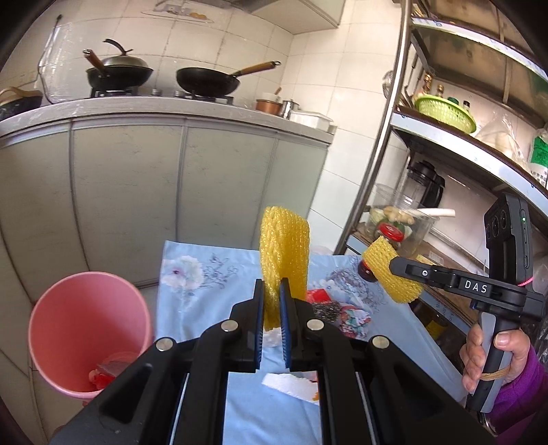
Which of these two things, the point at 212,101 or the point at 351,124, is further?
the point at 351,124

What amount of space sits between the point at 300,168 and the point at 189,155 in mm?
566

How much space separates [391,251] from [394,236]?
252mm

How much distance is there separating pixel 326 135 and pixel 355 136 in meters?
0.15

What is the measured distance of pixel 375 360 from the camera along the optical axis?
56 mm

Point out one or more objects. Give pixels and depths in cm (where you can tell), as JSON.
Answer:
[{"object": "metal rack", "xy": [444, 137]}, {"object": "pink bin", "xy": [88, 328]}, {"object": "steel scourer", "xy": [323, 309], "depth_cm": 30.2}, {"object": "yellow foam net sleeve", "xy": [283, 253]}]

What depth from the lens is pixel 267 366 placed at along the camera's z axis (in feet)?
0.79

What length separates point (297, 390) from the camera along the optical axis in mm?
200

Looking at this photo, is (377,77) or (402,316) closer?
(402,316)

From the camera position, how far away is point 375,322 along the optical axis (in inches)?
13.90

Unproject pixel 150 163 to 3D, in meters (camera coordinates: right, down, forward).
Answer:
(-0.400, -0.227, 0.579)

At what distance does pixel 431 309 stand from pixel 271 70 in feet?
5.23

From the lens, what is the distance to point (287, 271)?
12.4 cm

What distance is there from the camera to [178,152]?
0.63m

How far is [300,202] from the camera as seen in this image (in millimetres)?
1167

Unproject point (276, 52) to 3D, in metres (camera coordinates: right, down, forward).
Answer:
(0.022, -1.269, 1.084)

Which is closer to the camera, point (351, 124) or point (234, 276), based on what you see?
point (234, 276)

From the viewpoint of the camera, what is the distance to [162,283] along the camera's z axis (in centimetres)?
30.5
